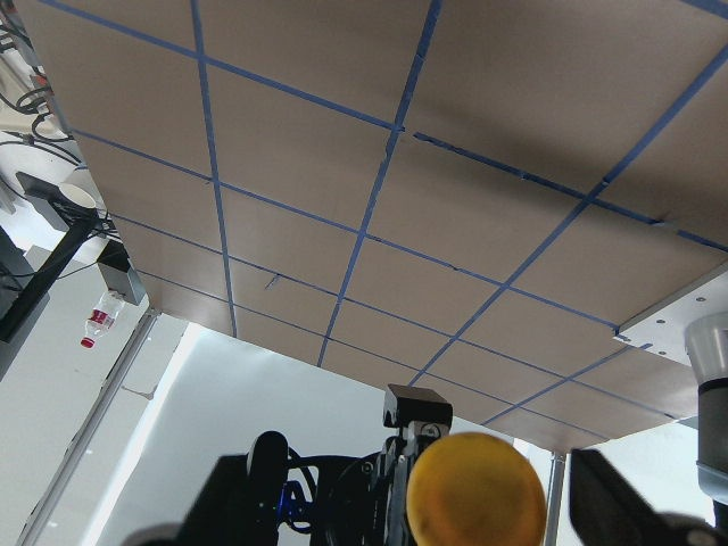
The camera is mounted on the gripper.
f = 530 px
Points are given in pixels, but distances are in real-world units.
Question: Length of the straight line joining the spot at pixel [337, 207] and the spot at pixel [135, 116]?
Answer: 30.8cm

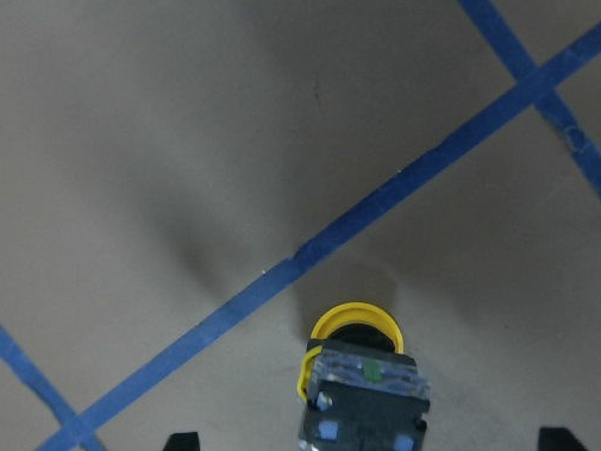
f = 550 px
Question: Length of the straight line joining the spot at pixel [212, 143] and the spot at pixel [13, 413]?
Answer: 14.8cm

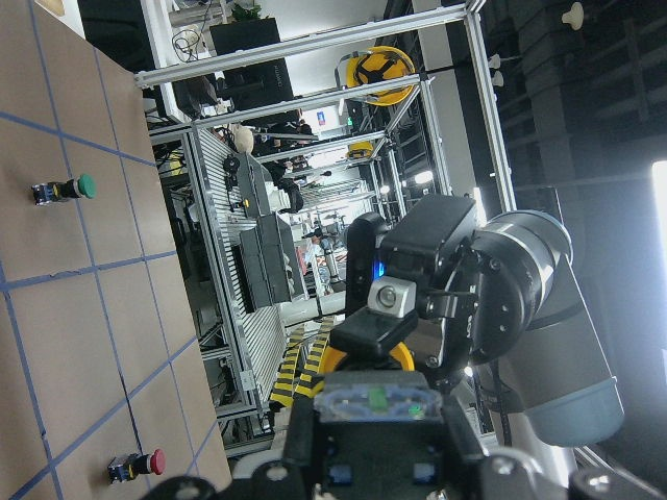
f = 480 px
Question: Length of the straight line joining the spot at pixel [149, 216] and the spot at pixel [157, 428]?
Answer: 50.4cm

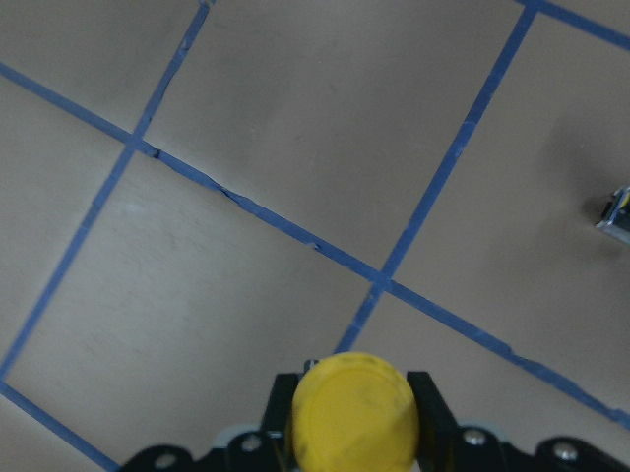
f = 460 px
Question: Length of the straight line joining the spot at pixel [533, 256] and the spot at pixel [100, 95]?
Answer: 37.5cm

